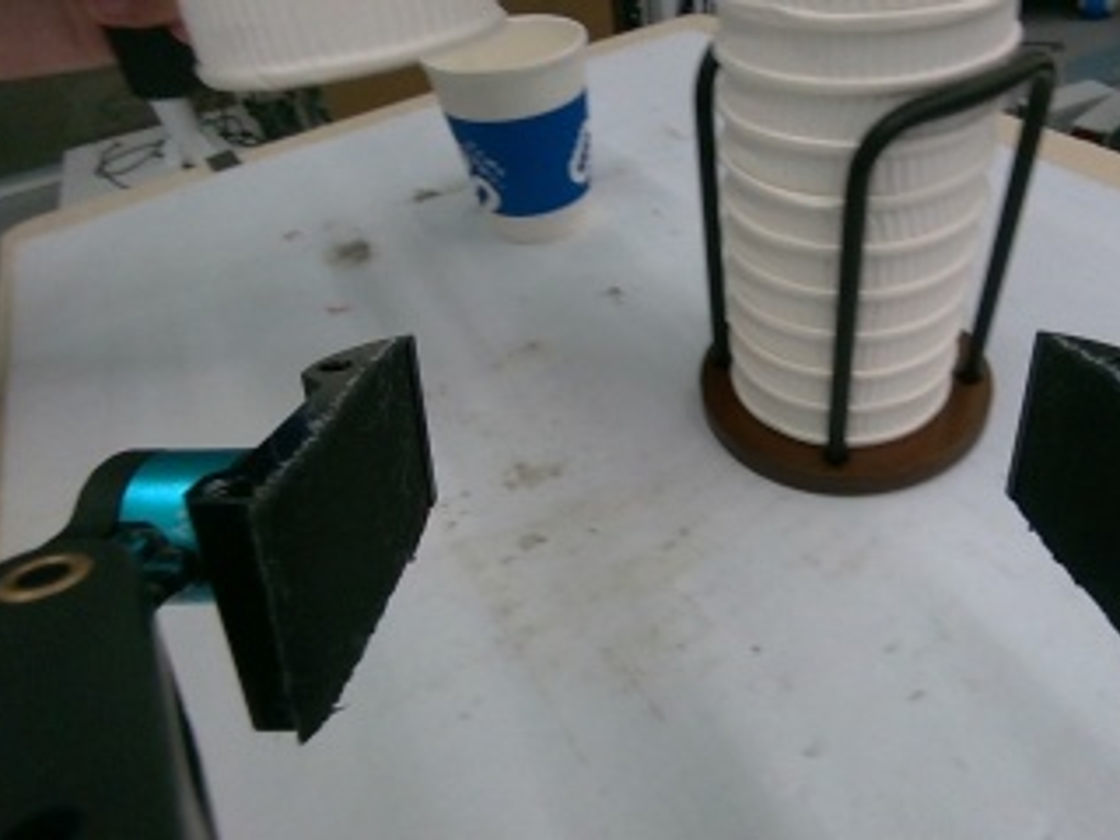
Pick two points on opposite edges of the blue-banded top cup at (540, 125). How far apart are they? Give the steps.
Physical span ≈ 6.4 cm
Edges: (464, 156), (587, 106)
Span in pixels = √((587 - 464)² + (156 - 106)²) = 133 px
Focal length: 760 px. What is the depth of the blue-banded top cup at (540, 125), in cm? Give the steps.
Depth = focal length · physical span / span in pixels = 760 · 6.4 / 133 = 36.6 cm
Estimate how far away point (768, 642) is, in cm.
21.8
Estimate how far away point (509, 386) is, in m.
0.31
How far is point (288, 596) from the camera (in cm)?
7.2
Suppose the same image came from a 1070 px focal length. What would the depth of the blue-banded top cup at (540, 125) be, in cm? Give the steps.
Depth = focal length · physical span / span in pixels = 1070 · 6.4 / 133 = 51.5 cm
